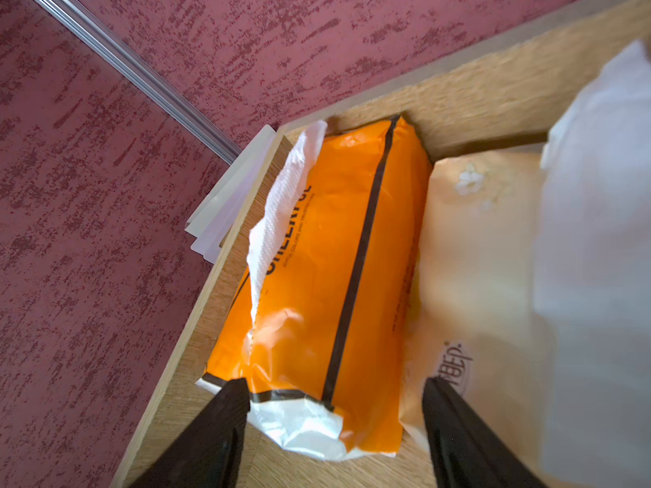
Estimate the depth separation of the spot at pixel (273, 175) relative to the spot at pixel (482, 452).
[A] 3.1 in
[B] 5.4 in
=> B
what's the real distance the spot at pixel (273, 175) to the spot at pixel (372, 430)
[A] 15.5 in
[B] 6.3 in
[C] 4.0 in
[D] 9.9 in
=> B
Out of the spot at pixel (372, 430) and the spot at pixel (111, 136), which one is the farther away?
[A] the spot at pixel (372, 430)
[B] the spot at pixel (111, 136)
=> B
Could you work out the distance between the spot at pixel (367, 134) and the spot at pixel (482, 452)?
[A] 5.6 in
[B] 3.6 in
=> A
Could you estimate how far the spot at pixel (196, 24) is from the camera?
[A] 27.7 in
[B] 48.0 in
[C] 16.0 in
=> C
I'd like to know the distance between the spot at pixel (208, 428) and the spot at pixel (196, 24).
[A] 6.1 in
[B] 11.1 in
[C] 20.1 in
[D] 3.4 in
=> C
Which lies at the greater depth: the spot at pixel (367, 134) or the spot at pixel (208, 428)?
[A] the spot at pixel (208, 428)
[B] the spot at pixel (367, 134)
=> B
